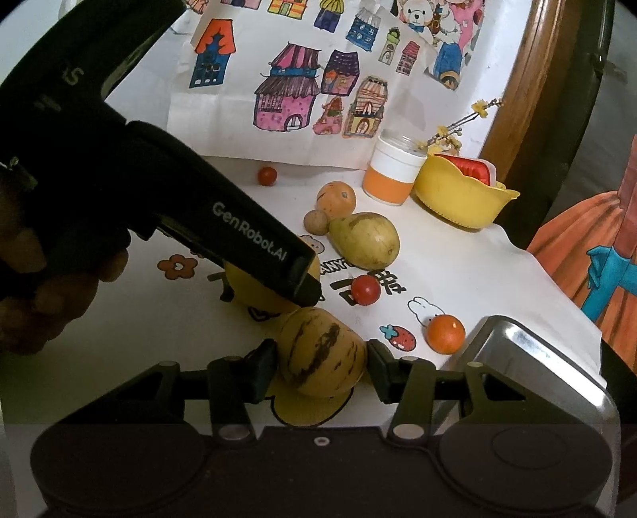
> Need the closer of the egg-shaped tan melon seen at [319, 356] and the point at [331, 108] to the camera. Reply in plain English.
The egg-shaped tan melon seen at [319, 356] is the nearer one.
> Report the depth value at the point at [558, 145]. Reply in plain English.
21.3 in, roughly.
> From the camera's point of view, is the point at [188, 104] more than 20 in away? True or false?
False.
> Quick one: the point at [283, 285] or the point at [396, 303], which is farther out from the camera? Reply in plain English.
It would be the point at [396, 303].
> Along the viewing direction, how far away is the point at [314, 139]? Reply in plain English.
Roughly 14.1 in from the viewpoint.
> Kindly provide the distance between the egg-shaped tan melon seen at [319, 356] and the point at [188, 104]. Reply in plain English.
That's roughly 11.0 in.
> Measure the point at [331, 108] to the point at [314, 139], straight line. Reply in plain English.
Somewhere around 1.9 in.
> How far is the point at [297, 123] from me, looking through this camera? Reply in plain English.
13.0 in, roughly.
